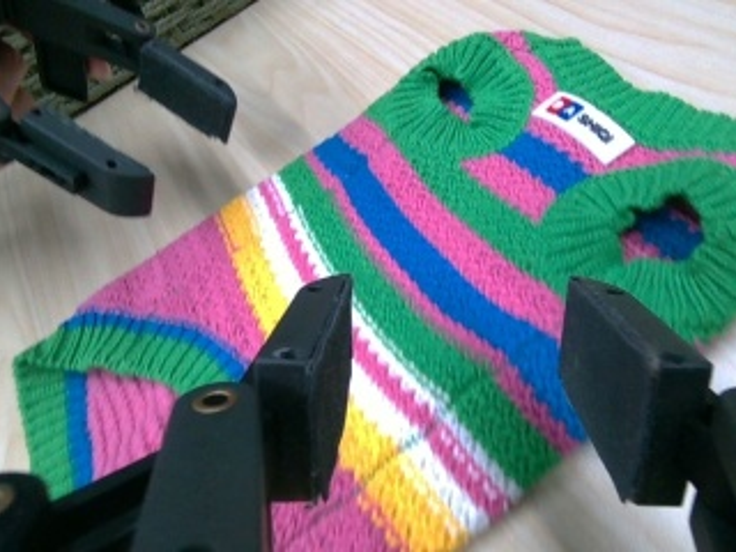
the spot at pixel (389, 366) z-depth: 15.1 centimeters.
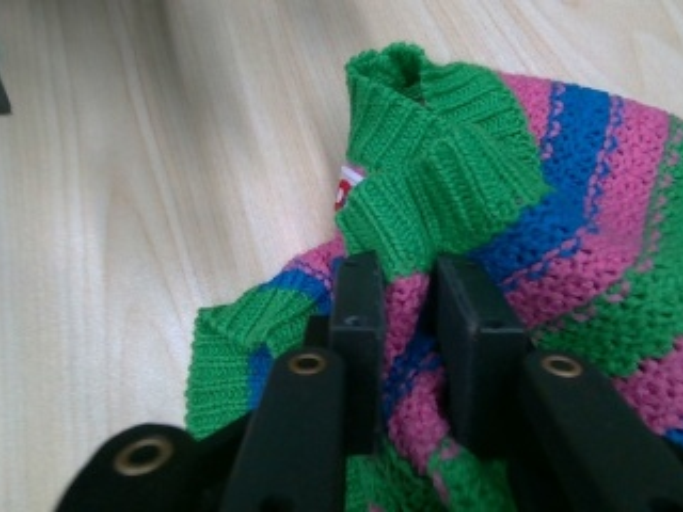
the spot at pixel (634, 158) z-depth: 8.9 centimeters.
